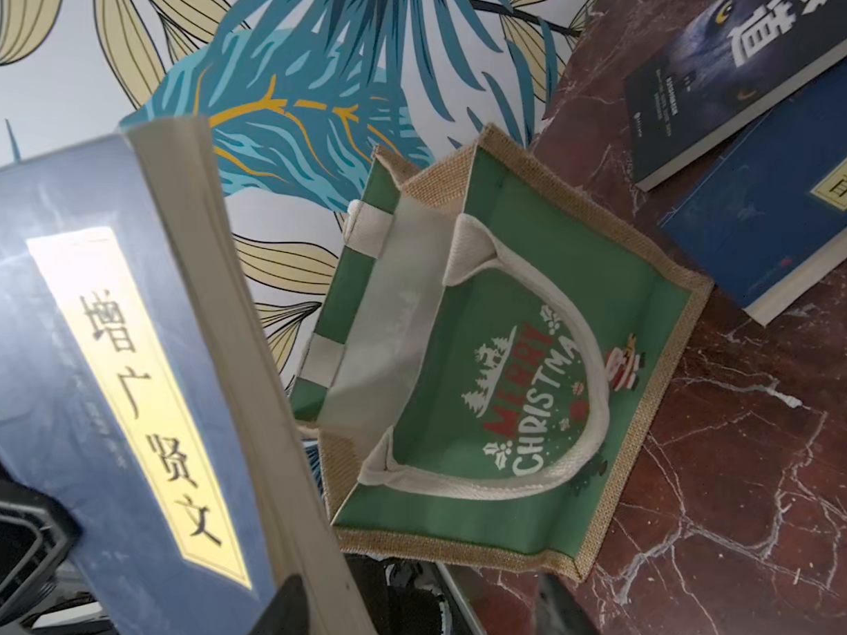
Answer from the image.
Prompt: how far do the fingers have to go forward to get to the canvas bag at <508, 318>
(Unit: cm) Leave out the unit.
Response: 22.3

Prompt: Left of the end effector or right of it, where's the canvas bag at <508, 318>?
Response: right

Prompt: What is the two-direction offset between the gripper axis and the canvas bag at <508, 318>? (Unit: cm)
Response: 6.0 right, 4.6 down

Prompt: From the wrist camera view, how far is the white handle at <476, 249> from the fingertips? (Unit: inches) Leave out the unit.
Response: 7.7

